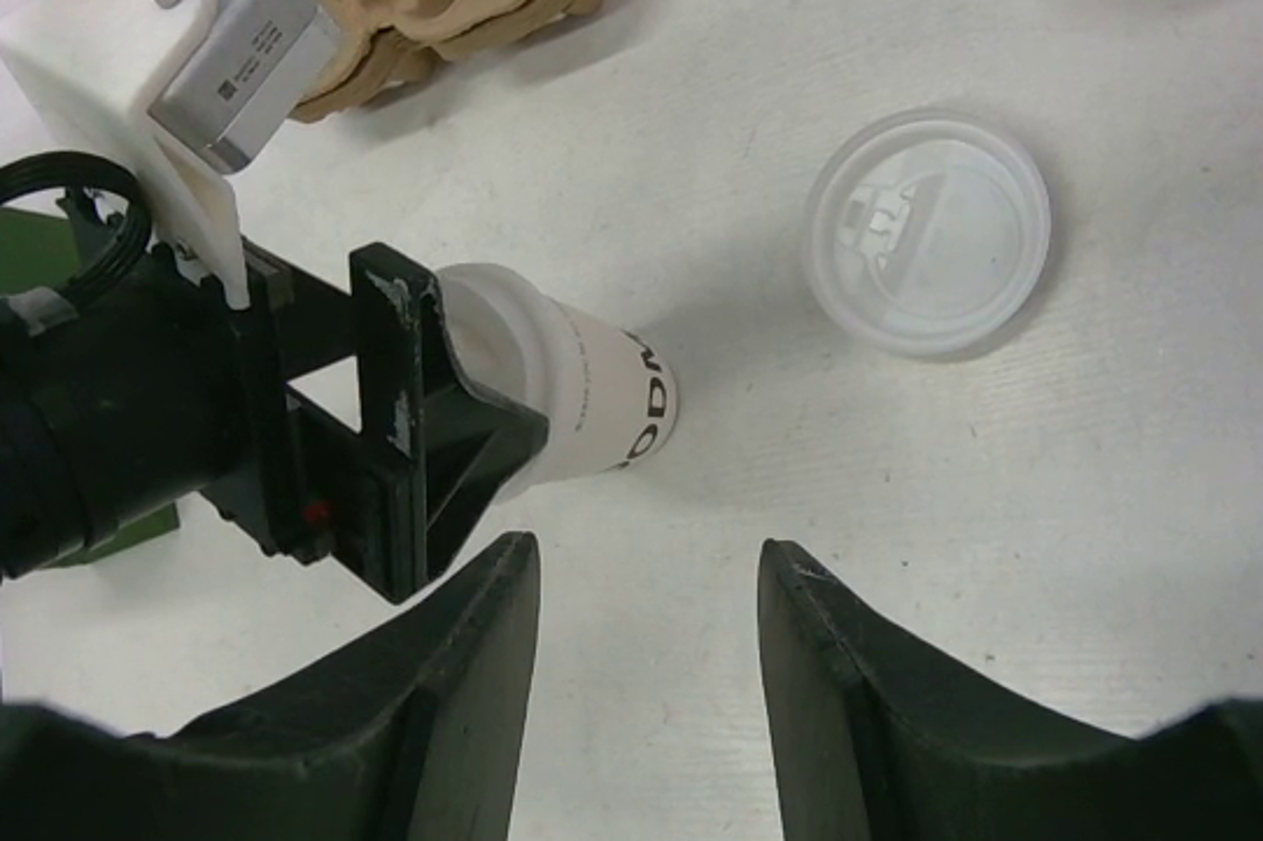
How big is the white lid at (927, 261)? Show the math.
Actual size: about 9.2 cm
Endpoints: (927, 112), (927, 355)
Size in the image = 355 - 112 = 243 px
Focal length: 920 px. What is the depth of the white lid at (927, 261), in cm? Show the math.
Distance = focal length * actual size / size in the image = 920 * 9.2 / 243 = 34.8 cm
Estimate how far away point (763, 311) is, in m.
0.402
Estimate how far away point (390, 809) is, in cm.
6.9
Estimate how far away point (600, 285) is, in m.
0.442
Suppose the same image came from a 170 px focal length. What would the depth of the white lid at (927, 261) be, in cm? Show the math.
Distance = focal length * actual size / size in the image = 170 * 9.2 / 243 = 6.4 cm
